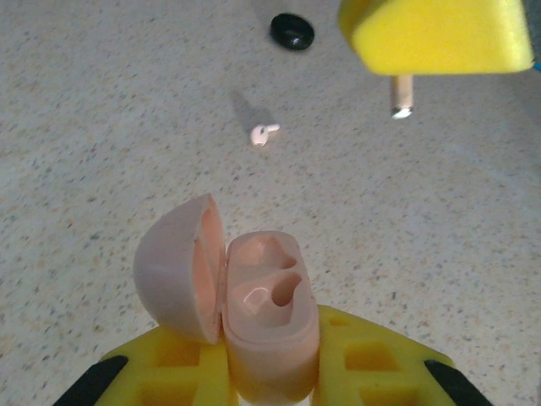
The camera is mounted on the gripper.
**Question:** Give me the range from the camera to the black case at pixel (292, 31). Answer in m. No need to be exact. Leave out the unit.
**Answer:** 0.34

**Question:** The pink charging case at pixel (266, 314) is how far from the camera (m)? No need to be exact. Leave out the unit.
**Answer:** 0.07

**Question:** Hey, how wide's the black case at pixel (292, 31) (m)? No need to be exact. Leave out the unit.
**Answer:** 0.05

